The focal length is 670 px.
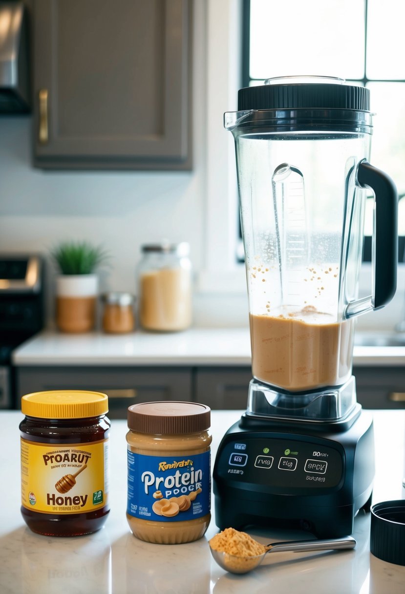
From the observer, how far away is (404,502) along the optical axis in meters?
0.74

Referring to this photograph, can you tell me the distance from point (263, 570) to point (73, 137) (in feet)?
6.20

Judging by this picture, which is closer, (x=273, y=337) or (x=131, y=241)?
(x=273, y=337)

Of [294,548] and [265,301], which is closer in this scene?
[294,548]

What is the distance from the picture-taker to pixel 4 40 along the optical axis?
2180 millimetres

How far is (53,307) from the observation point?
2.69 meters

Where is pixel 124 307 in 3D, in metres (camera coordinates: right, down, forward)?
(-0.28, 0.04, 2.45)

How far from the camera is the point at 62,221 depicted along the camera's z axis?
266cm

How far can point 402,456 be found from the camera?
3.51 feet

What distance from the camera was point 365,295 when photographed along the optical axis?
8.82 feet

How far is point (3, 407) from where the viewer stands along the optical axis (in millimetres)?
2047

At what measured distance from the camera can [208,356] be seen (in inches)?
79.4

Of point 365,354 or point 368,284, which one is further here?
point 368,284

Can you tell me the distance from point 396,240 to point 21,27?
6.11 ft

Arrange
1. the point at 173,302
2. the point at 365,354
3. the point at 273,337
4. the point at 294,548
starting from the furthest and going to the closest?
the point at 173,302 > the point at 365,354 > the point at 273,337 > the point at 294,548

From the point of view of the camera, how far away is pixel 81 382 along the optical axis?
6.73 feet

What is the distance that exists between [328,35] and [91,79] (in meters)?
1.02

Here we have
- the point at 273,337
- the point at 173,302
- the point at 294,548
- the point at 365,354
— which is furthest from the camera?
the point at 173,302

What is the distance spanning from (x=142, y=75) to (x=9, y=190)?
29.4 inches

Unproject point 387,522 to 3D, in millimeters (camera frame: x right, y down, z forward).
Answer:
(188, 228, 676)

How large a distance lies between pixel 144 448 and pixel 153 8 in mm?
1913

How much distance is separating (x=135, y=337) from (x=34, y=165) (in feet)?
2.33

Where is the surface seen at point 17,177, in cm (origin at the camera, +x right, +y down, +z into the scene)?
(-73, -47, 263)
